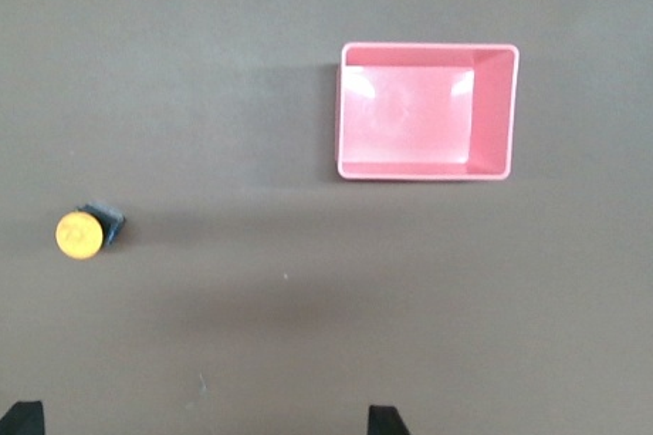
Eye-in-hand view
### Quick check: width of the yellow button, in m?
The width of the yellow button is 0.039 meters.

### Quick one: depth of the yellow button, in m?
In camera coordinates, the yellow button has a depth of 0.457 meters.

